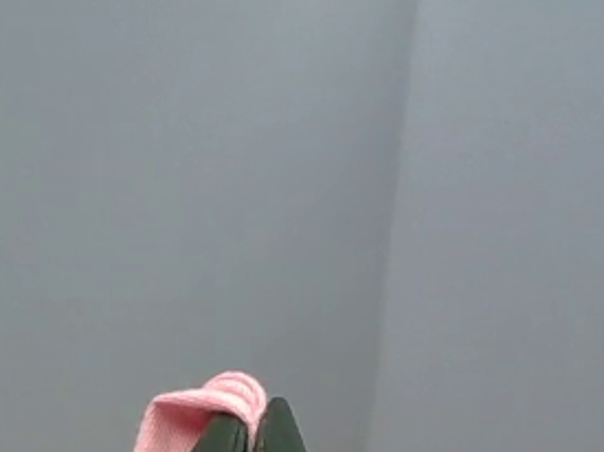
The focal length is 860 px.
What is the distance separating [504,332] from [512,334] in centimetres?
1.0

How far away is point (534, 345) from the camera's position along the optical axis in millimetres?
878

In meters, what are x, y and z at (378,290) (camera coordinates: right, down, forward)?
(0.085, 0.073, 0.955)

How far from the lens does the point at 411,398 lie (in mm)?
975

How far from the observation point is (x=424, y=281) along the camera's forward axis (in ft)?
3.136

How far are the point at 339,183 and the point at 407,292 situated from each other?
6.88 inches

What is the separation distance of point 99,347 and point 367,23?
0.412 m

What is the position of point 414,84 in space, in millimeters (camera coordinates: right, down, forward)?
(120, -150, 942)

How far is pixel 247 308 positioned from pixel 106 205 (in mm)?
193

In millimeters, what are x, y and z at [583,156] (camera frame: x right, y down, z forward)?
(270, -65, 837)

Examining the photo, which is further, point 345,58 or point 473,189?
point 473,189

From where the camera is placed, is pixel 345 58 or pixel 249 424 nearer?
pixel 249 424

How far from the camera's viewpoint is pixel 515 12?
0.873 m

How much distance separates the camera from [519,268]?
885 mm

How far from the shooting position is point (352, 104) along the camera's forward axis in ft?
2.839

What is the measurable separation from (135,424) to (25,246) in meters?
0.196

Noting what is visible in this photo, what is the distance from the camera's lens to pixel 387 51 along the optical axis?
2.930 ft

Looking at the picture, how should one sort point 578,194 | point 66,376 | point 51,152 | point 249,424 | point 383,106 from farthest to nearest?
point 383,106
point 578,194
point 66,376
point 51,152
point 249,424

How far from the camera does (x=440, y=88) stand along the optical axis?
0.930 m

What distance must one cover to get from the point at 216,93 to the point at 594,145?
36.5 centimetres

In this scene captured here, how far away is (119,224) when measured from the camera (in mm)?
678

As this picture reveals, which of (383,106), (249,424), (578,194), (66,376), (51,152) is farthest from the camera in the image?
(383,106)

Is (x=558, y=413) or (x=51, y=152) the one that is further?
(x=558, y=413)
